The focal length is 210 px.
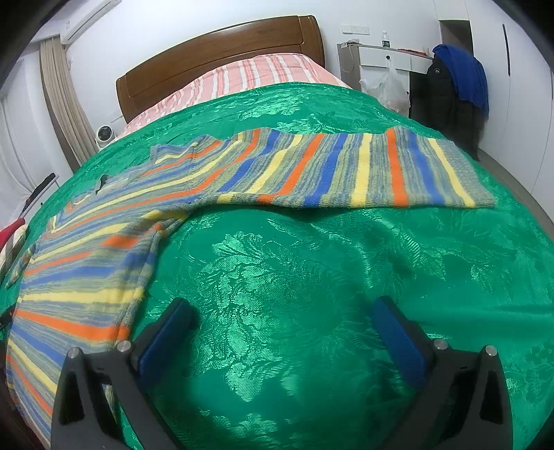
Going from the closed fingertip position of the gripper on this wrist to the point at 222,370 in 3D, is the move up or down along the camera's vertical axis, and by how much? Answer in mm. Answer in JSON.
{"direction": "down", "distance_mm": 28}

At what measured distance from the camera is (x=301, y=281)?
113 millimetres

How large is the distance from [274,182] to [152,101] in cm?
195.9

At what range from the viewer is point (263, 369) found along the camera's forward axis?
0.083 meters

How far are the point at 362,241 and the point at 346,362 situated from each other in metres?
0.074

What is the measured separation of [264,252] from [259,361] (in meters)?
0.066

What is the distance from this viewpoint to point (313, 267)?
0.118m

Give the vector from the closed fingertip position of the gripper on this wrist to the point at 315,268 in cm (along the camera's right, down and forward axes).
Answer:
(1.9, -1.8, -1.2)

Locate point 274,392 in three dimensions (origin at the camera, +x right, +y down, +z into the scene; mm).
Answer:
(-2, 68, 74)

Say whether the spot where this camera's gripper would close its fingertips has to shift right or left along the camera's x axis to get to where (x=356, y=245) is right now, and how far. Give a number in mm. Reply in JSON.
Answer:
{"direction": "right", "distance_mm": 46}

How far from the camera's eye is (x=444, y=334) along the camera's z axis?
7.4cm

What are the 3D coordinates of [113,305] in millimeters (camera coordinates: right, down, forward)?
(-111, 47, 104)

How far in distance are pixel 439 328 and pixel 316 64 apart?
155.6 centimetres

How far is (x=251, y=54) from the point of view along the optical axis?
1.198 metres

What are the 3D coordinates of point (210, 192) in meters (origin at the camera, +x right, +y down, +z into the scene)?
(-0.062, -0.038, 0.182)

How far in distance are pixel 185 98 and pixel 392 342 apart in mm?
1643

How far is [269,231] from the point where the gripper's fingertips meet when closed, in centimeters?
4.2

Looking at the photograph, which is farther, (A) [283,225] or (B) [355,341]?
(A) [283,225]

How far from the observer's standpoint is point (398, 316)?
0.074m

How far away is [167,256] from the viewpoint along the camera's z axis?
0.142 meters

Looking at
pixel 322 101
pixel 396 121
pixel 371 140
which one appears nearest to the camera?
pixel 371 140

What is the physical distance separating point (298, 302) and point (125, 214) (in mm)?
207

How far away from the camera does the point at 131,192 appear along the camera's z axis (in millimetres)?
240

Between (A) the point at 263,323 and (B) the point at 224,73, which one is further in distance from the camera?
(B) the point at 224,73

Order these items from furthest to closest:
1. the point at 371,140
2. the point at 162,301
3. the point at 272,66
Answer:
the point at 272,66 → the point at 371,140 → the point at 162,301

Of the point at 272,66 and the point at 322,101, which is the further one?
the point at 272,66

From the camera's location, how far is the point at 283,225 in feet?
0.476
